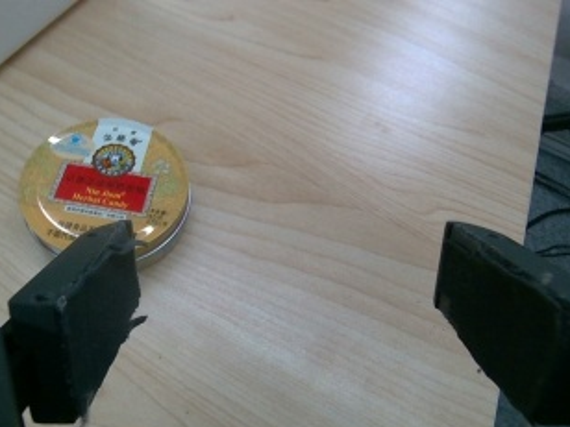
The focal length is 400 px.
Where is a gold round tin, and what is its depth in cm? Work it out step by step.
Pixel: (104, 174)
Endpoints: (22, 175), (189, 201)
Size in the image = sqrt((189 - 22)^2 + (201 - 175)^2) = 169 px
Physical size: about 6.9 cm
Distance from the camera = focal length * physical size / size in the image = 400 * 6.9 / 169 = 16.3 cm
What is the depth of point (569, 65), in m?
1.41
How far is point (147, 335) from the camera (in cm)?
16.5
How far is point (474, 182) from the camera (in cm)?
23.2
